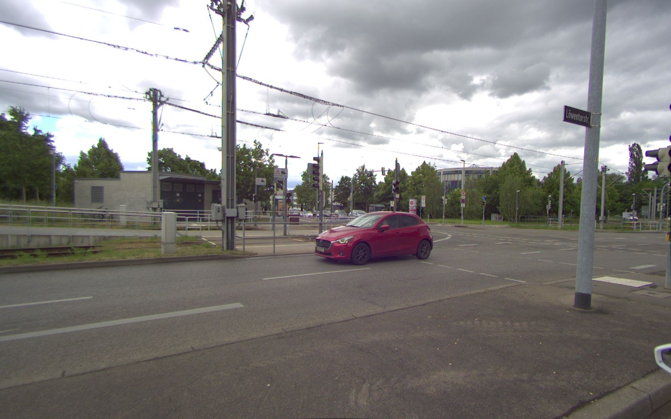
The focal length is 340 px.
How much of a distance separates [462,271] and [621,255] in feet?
26.2

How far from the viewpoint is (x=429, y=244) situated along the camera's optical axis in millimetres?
11147

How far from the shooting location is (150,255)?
361 inches

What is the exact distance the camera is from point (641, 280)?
7.39 metres

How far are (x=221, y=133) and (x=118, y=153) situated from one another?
39016 mm

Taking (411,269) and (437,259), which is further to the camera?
(437,259)

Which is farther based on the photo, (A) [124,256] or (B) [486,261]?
(B) [486,261]

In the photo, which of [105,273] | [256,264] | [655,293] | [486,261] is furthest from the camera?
[486,261]

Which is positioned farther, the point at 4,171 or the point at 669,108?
the point at 4,171

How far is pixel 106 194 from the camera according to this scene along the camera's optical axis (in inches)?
1105

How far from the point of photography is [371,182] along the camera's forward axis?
77.9m

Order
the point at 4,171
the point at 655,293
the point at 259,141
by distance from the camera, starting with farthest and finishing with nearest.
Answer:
the point at 259,141, the point at 4,171, the point at 655,293

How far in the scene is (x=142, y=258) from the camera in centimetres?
900

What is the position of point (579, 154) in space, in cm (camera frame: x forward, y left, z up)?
(509, -362, 78)

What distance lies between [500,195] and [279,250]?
53.1 m

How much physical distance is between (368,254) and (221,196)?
509cm

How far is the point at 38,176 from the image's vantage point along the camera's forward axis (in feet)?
85.1

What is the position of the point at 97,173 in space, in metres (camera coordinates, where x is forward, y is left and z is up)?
(35.20, 24.24, 3.52)

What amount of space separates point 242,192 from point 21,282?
84.3 ft

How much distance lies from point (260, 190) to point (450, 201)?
49.8 m

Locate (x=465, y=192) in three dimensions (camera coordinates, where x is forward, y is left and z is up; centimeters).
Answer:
(5635, -2139, 273)

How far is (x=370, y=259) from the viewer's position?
999 cm

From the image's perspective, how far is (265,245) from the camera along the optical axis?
13.0 meters
